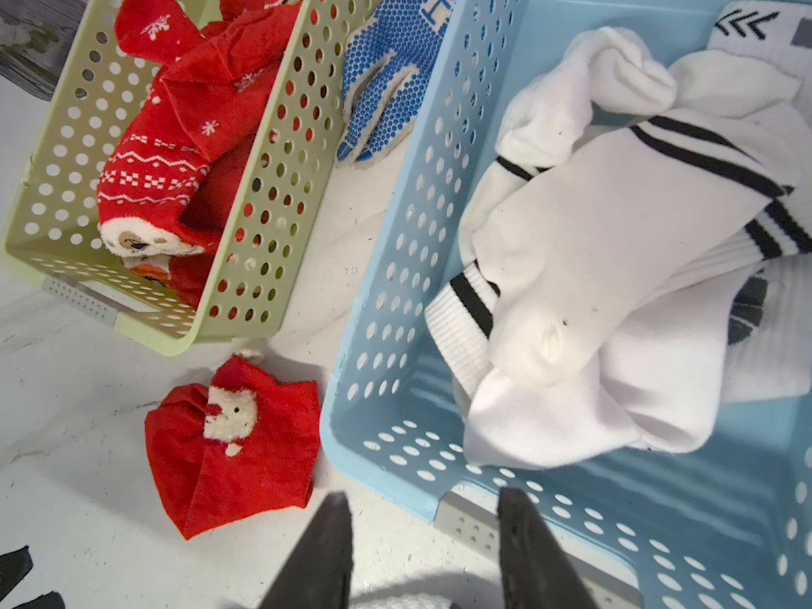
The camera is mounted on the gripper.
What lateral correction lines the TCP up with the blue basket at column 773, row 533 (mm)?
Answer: right 161
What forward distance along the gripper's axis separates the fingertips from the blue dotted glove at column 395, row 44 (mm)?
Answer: 292
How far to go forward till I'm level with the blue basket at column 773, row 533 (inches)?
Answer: 3
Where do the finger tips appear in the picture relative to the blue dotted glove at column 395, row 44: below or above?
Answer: below
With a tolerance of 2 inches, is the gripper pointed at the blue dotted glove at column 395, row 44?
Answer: no
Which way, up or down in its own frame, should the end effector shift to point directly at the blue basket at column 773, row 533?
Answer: down
